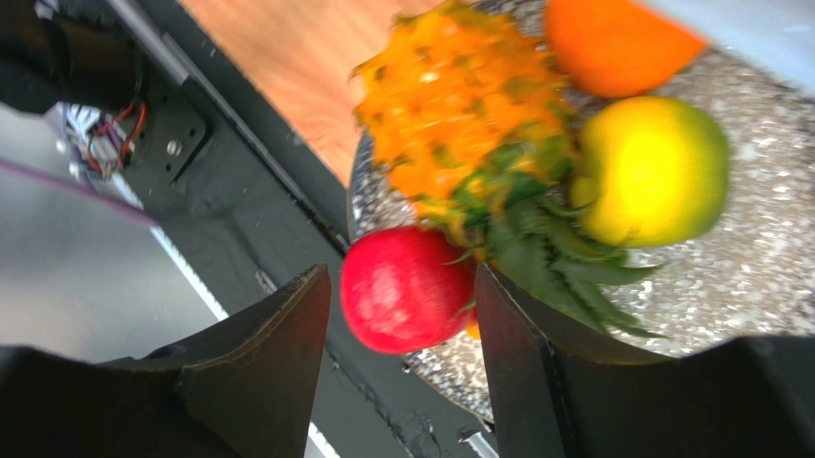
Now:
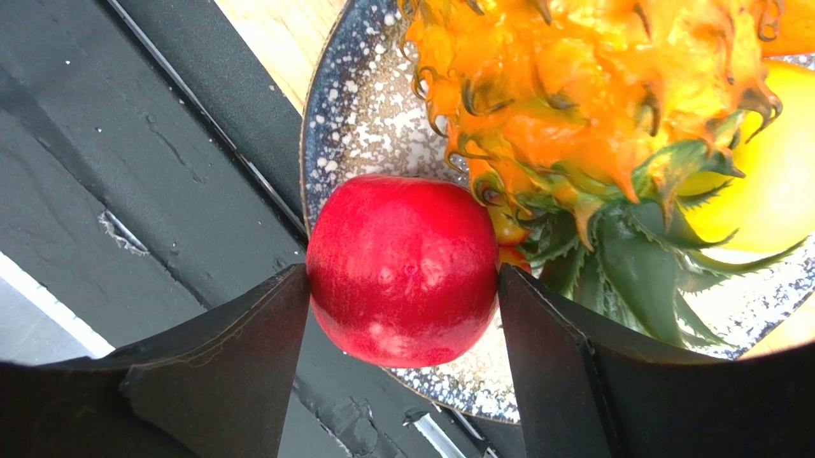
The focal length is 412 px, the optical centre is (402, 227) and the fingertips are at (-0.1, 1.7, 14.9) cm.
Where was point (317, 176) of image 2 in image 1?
[361, 233]
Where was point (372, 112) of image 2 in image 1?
[391, 189]
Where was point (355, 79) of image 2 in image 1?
[378, 171]
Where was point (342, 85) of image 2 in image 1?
[370, 175]
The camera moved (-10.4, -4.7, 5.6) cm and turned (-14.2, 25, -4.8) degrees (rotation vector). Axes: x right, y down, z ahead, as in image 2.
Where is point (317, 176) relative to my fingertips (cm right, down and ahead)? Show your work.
Same point in image 1: (361, 233)
Lens distortion: small
Corrected for the turn = (361, 233) rotated by (14.2, -25, 4.8) degrees = (156, 107)
Parallax in x = 156 - 317 = -161 px
Pixels from centre = 156 - 402 = -246 px
Depth = (focal length × move right - pixels from centre × move ahead) / parallax = (412 × (-10.4) - (-246) × 5.6) / (-161) = (-4284.8 - (-1377.6)) / (-161) = -2907.2 / (-161) = 18.1 cm
Right of the camera = (x - centre x) × depth / focal length = (317 - 402) × 18.1 / 412 = -3.7 cm
Down from the camera = (y - centre y) × depth / focal length = (176 - 227) × 18.1 / 412 = -2.2 cm
From the fingertips = (right, down, depth) - fingertips = (-3.7, -2.2, 18.1) - (-0.1, 1.7, 14.9) = (-3.6, -3.9, 3.2) cm
Between the fingers? no
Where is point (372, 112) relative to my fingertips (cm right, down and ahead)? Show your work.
Same point in image 1: (391, 189)
Lens distortion: small
Corrected for the turn = (391, 189) rotated by (14.2, -25, 4.8) degrees = (198, 59)
Parallax in x = 198 - 372 = -174 px
Pixels from centre = 198 - 402 = -204 px
Depth = (focal length × move right - pixels from centre × move ahead) / parallax = (412 × (-10.4) - (-204) × 5.6) / (-174) = (-4284.8 - (-1142.4)) / (-174) = -3142.4 / (-174) = 18.1 cm
Right of the camera = (x - centre x) × depth / focal length = (372 - 402) × 18.1 / 412 = -1.3 cm
Down from the camera = (y - centre y) × depth / focal length = (112 - 227) × 18.1 / 412 = -5.1 cm
From the fingertips = (right, down, depth) - fingertips = (-1.3, -5.1, 18.1) - (-0.1, 1.7, 14.9) = (-1.2, -6.8, 3.2) cm
Between the fingers? no
